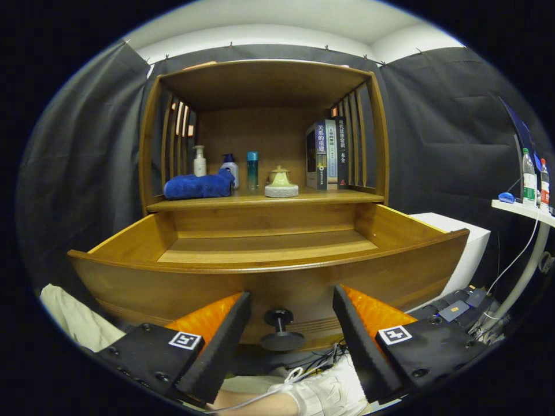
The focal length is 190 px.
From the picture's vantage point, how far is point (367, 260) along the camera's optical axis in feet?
0.44

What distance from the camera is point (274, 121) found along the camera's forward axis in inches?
26.94

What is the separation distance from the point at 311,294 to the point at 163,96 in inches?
59.63

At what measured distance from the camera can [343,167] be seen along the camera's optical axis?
1.860 feet

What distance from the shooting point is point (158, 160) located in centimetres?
101.8

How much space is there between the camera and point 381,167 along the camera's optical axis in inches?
15.29

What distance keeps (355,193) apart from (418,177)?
0.97 metres

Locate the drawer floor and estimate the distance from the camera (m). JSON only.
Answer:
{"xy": [266, 245], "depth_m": 0.432}

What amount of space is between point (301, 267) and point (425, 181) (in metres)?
1.32

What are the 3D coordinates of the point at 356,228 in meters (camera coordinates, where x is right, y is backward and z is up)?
(0.218, -0.491, -0.064)

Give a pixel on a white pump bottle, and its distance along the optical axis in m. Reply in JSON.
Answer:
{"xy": [199, 162], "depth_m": 0.615}

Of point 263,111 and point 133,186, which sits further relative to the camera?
point 133,186

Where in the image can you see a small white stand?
[526, 211]

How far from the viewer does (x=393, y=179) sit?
119.7 cm

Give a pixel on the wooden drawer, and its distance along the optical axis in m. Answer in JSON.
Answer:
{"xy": [266, 277], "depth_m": 0.129}

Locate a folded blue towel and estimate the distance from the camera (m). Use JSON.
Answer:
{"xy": [198, 186], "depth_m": 0.431}

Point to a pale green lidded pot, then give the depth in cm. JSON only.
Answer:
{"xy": [281, 184], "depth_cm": 41.8}

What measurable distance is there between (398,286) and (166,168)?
57.3 cm

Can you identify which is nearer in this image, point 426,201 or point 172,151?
point 172,151

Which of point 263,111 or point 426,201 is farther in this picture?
point 426,201

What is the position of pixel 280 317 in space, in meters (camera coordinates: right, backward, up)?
(0.001, -0.129, -0.101)

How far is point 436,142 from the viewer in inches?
33.49

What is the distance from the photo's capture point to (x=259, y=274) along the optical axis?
128 millimetres
